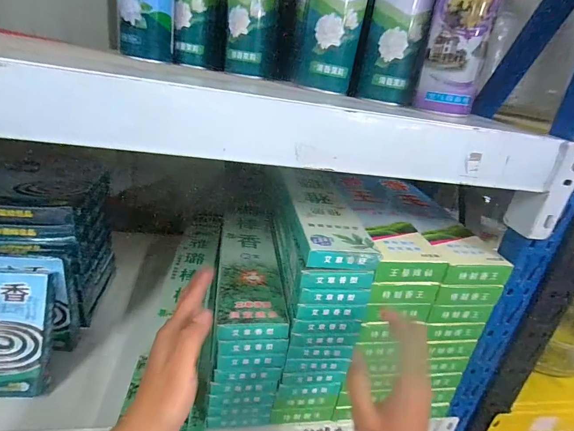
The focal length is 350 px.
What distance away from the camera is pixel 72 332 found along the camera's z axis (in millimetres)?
454

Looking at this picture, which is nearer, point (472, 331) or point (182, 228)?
point (472, 331)

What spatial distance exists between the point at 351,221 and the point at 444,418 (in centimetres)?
31.2

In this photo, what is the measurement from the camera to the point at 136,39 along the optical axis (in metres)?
0.441

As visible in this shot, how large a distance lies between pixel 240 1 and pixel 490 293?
43.9 cm

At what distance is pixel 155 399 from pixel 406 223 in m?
0.317

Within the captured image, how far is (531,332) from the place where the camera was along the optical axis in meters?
0.411

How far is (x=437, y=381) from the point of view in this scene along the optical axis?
1.370 feet

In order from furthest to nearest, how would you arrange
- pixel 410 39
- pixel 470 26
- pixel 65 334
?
pixel 65 334 → pixel 410 39 → pixel 470 26

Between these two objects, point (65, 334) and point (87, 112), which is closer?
point (87, 112)

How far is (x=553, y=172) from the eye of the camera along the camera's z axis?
0.313m

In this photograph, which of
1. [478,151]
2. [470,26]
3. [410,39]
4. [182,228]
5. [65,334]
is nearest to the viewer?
[478,151]

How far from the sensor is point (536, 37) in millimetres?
370

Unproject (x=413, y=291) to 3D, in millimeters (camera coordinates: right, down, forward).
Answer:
(131, 78, 355)

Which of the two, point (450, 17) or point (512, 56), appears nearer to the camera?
point (450, 17)

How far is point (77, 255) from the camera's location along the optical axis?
449mm

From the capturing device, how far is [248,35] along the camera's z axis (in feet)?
1.407

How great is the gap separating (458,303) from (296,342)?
18.1 cm

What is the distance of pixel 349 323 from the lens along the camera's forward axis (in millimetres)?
354

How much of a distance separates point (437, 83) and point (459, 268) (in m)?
0.196

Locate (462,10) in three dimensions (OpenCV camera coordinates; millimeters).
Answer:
(172, -199, 331)

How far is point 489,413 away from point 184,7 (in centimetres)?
67.9

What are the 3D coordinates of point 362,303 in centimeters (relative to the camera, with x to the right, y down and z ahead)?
(7.6, 8.8, 34.5)
